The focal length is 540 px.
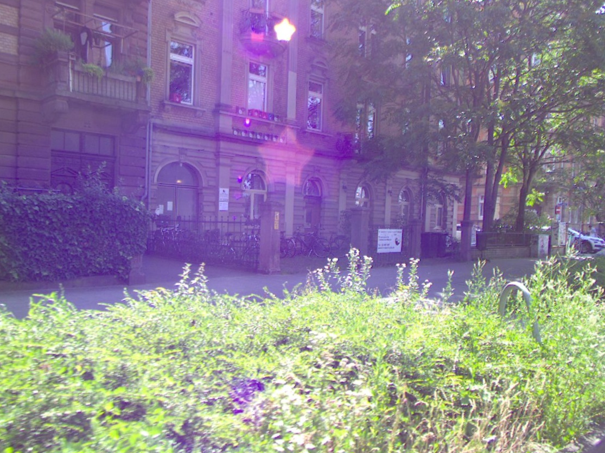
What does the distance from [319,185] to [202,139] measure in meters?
7.04

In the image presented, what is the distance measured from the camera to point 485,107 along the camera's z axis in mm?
17290

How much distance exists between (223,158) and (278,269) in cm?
752

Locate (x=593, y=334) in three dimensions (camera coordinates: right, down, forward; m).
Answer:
(4.01, 1.46, 8.12)

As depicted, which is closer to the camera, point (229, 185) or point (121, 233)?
point (121, 233)

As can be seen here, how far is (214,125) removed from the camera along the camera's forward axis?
64.2 ft

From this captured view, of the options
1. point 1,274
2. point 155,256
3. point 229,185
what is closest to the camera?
point 1,274

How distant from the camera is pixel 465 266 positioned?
18.2 metres

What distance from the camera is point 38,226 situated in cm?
893

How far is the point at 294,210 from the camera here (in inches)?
893

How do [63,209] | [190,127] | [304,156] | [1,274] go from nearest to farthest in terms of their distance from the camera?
[1,274]
[63,209]
[190,127]
[304,156]

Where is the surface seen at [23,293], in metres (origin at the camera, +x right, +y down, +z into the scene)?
(-4.58, 1.07, 8.31)

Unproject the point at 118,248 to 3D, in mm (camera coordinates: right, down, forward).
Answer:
(-3543, 419, 10025)

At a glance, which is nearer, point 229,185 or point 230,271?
point 230,271

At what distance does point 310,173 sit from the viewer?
23.5 meters

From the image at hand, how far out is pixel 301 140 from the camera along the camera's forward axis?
23.1 meters

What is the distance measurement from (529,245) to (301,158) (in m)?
10.8

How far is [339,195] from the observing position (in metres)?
24.9

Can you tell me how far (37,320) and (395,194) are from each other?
2340 cm

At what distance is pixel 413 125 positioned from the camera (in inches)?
633

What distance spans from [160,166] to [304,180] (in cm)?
728

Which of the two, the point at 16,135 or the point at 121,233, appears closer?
the point at 121,233

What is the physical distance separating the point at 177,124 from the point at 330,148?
8.37 m
